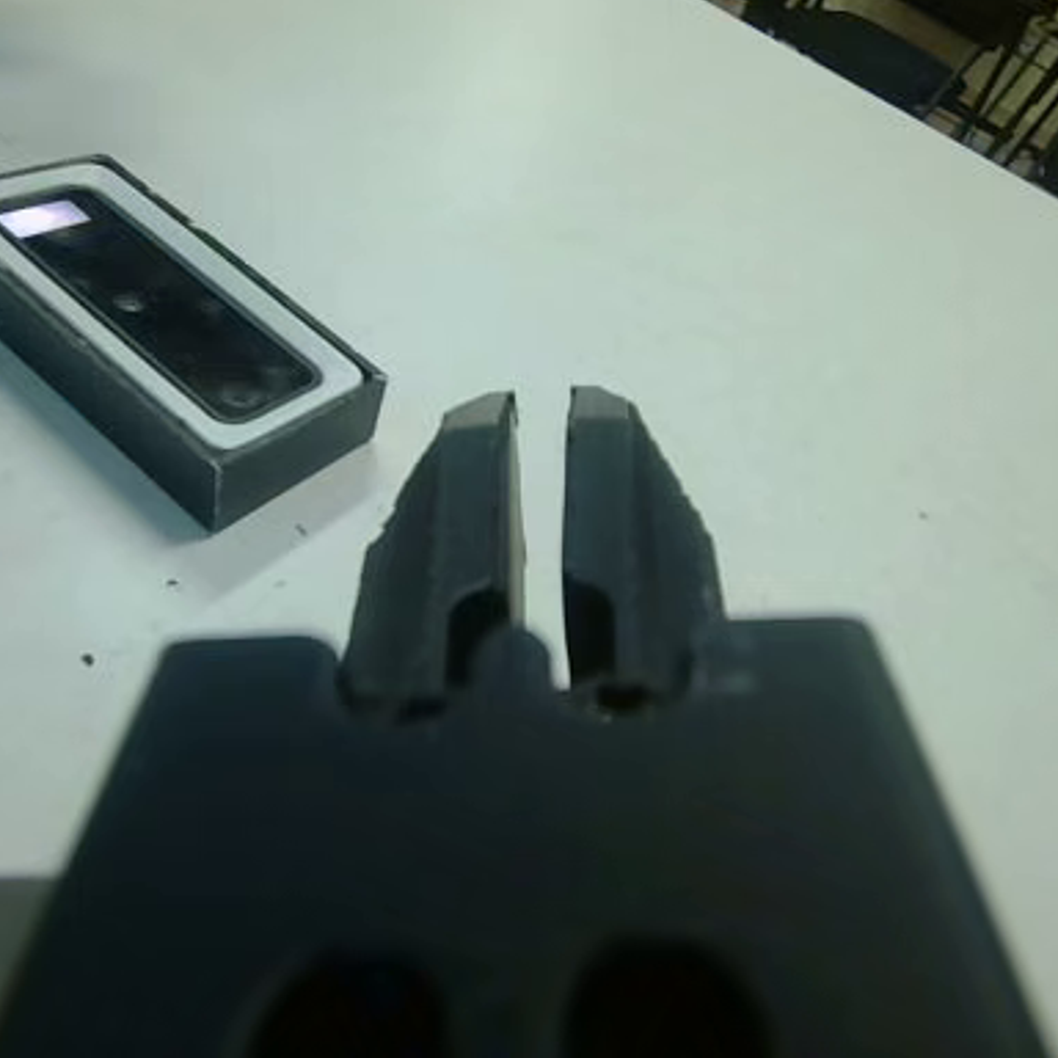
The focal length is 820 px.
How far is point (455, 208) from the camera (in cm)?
29.8
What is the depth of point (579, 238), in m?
0.310
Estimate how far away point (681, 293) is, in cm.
30.5
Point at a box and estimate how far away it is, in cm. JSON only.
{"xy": [282, 461], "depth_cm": 17.8}
